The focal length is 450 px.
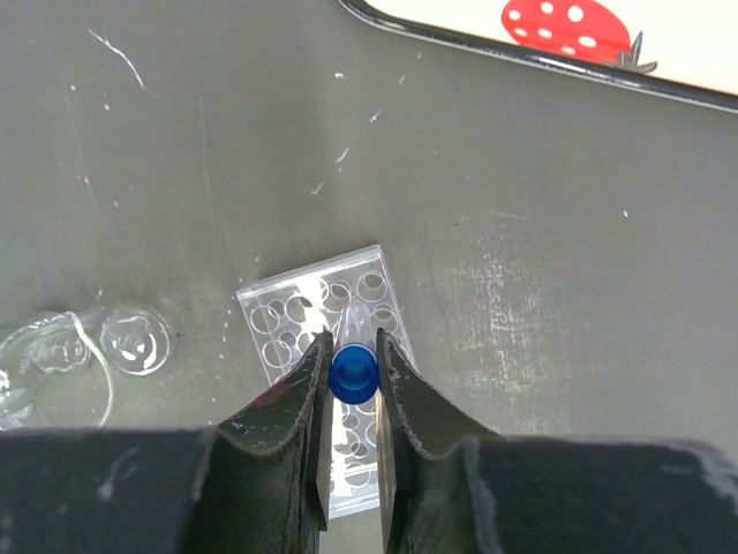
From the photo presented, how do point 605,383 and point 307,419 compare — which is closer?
point 307,419

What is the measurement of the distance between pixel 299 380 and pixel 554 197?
19.8 cm

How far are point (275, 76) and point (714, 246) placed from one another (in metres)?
0.26

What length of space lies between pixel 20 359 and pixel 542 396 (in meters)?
0.32

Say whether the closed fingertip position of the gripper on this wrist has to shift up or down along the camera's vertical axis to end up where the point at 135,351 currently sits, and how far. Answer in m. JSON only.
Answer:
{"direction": "down", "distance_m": 0.022}

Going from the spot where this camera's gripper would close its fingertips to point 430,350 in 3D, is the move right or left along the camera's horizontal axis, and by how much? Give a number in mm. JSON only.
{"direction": "right", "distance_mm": 40}

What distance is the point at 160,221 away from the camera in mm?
257

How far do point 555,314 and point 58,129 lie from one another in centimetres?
30.0

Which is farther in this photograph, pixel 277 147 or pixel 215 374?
pixel 215 374

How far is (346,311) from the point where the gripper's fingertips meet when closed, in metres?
0.11

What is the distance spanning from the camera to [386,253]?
255 mm

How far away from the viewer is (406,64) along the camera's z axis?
0.783ft

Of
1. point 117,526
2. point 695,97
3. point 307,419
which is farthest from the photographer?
point 695,97

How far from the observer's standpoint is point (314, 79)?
9.52 inches

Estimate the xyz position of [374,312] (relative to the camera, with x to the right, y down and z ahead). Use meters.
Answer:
(0.003, 0.018, 0.255)

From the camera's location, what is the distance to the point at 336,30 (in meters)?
0.24

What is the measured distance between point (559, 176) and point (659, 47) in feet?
0.25

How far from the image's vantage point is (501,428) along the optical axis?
0.27 m

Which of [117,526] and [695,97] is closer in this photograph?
[117,526]

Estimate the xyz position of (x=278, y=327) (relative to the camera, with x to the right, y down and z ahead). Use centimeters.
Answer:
(-5.2, 2.6, 25.8)

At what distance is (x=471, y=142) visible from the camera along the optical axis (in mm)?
244

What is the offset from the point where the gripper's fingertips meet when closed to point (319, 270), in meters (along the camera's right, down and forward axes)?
(-0.023, -0.026, 0.099)

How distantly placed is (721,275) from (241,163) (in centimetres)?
27.5

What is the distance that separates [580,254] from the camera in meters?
0.25

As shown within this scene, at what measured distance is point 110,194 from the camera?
0.841 ft

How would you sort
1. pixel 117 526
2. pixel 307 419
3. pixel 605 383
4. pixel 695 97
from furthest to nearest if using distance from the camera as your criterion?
pixel 605 383 → pixel 695 97 → pixel 307 419 → pixel 117 526

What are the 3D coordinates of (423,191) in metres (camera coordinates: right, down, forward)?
(0.030, -0.049, 0.249)
